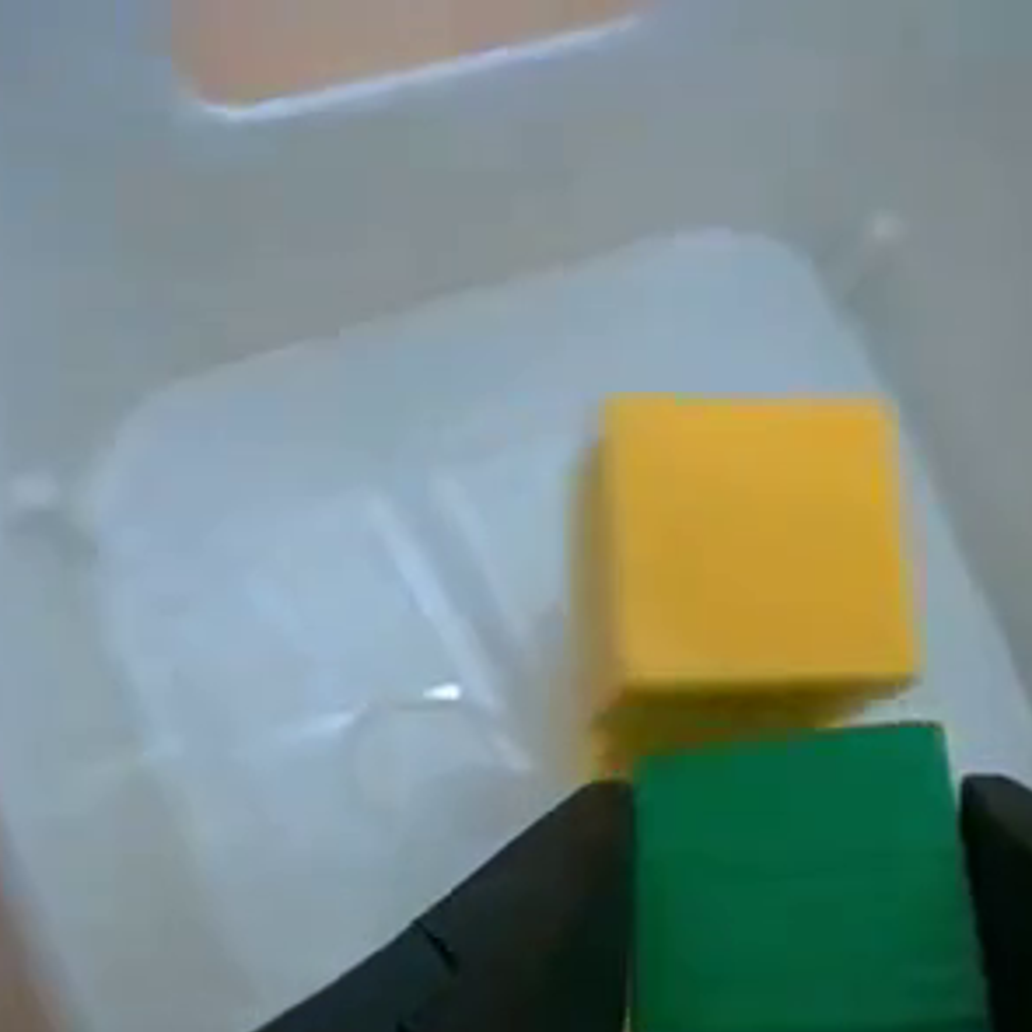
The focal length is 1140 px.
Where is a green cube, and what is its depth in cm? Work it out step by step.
Pixel: (809, 981)
Edge pixels: (637, 936), (972, 912)
Apparent size = √((972 − 637)² + (936 − 912)²) = 336 px
True size ≈ 2.8 cm
Distance from the camera = focal length × true size ÷ apparent size = 1140 × 2.8 ÷ 336 = 9.5 cm
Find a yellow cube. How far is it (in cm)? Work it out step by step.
Pixel: (750, 582)
Edge pixels: (585, 561), (904, 561)
Apparent size = 904 − 585 = 319 px
True size ≈ 3.8 cm
Distance from the camera = focal length × true size ÷ apparent size = 1140 × 3.8 ÷ 319 = 13.6 cm
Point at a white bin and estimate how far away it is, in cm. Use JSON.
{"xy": [180, 351], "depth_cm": 16.5}
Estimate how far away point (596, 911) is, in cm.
8.6
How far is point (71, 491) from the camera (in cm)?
15.7
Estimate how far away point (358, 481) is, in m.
0.17
